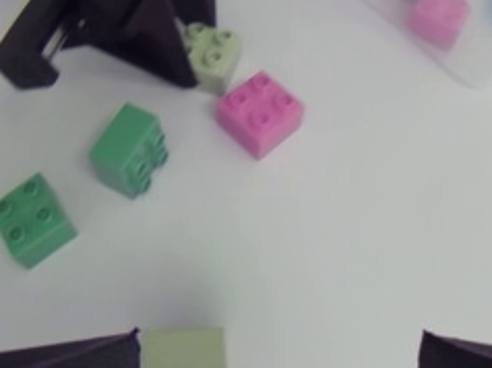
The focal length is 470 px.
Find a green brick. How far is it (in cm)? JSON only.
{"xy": [29, 218], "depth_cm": 19.4}
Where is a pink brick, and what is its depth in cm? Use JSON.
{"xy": [259, 112], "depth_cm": 22.1}
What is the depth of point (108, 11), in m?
0.152
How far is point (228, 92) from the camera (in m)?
0.250
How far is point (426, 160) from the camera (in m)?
0.249
